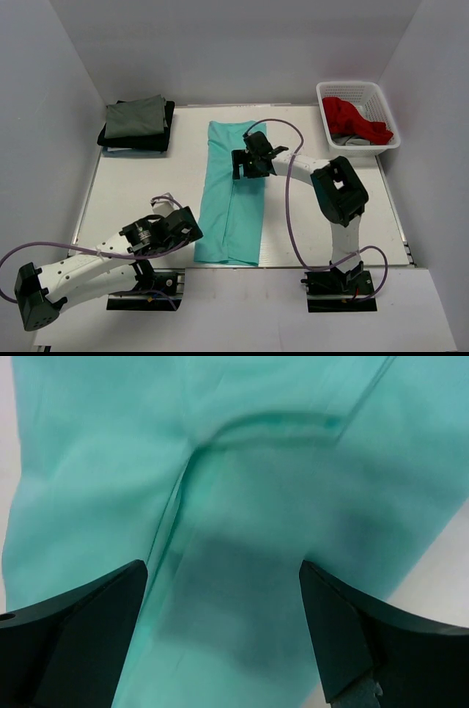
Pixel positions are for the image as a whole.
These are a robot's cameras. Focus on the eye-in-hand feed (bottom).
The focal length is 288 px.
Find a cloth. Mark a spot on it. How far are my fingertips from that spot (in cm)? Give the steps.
Where the fingertips would meet: pixel (222, 568), depth ~ 14.9 cm
Cloth: pixel (241, 503), depth ~ 15.2 cm
Ahead = object depth - fingertip depth = 15.2 - 14.9 = 0.3 cm
Right of the fingertips ~ 1.0 cm
Down from the fingertips ~ -3.4 cm
Total distance = sqrt(ahead**2 + right**2 + down**2) = sqrt(0.3**2 + 1.0**2 + (-3.4)**2) = 3.6 cm
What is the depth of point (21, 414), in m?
0.17
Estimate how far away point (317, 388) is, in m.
0.13
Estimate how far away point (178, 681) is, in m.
0.20
